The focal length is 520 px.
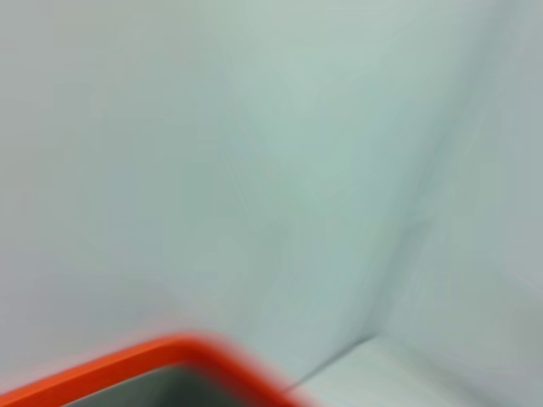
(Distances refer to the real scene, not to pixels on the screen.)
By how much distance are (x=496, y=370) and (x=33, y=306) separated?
0.686m

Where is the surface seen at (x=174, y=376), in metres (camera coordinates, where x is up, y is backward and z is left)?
(-0.139, -0.426, 0.075)

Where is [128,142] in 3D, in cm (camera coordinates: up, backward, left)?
(4.1, -32.7, 8.6)

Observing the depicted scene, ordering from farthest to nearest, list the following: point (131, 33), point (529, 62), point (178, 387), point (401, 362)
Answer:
point (401, 362) > point (529, 62) > point (178, 387) > point (131, 33)

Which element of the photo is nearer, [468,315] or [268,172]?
[268,172]

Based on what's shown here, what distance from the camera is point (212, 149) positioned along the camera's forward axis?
0.389 m

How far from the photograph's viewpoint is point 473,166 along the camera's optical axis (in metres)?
0.741

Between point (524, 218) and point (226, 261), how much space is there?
467 mm

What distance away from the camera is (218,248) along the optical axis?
17.56 inches

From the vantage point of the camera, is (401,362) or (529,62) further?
(401,362)

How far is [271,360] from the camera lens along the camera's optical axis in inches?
24.18

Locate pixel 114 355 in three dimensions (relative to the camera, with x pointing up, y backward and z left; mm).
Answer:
(-112, -393, 114)

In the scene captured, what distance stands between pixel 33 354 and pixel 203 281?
0.149 metres

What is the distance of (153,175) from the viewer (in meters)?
0.354

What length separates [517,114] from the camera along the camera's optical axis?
27.54 inches

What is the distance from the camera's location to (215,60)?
1.152 feet

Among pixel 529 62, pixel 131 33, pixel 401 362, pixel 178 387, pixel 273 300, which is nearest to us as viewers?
pixel 131 33

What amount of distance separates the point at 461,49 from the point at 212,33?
457 mm

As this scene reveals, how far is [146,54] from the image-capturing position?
1.010 ft

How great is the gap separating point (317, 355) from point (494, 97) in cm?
42.9

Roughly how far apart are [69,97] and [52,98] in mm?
10

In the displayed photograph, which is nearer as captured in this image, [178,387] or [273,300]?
[178,387]

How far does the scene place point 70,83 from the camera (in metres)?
0.281
